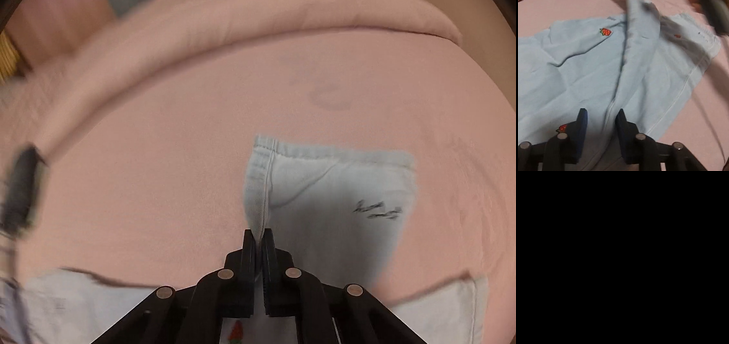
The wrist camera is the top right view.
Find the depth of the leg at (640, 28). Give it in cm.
19 centimeters.

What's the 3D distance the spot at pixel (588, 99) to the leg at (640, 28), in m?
About 0.14 meters apart.

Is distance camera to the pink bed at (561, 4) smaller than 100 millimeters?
No

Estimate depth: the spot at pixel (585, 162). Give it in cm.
I'd say 9 centimeters.

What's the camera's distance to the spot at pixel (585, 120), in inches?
I'd say 4 inches.

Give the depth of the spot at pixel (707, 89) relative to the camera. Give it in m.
I'd estimate 0.17 meters.

